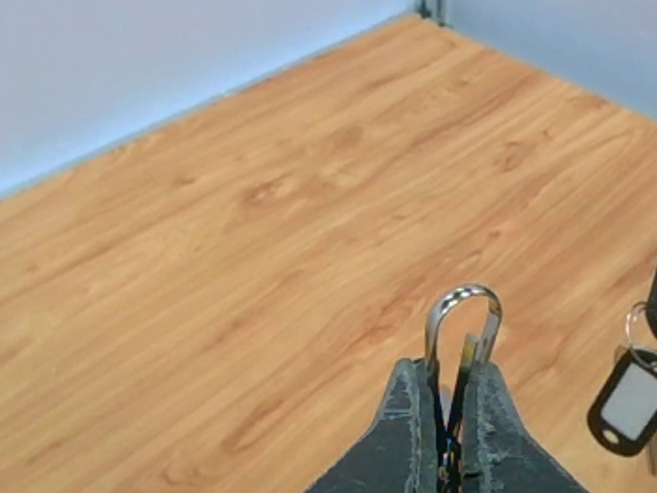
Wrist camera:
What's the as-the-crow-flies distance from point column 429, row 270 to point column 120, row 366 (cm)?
around 24.0 cm
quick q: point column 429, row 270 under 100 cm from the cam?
yes
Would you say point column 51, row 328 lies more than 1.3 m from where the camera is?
no
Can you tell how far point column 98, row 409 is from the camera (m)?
around 0.559 m
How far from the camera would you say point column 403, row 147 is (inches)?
around 30.7 in
